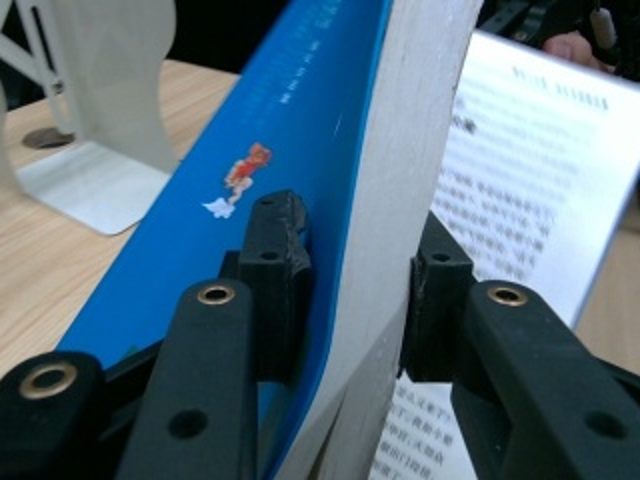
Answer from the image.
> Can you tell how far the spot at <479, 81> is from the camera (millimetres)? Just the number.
183
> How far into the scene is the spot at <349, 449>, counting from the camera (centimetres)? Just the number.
8.3
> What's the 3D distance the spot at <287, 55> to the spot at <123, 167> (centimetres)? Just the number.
24.2
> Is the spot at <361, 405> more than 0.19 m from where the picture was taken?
No.
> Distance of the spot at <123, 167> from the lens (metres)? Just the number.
0.371
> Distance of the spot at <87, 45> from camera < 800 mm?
Yes.
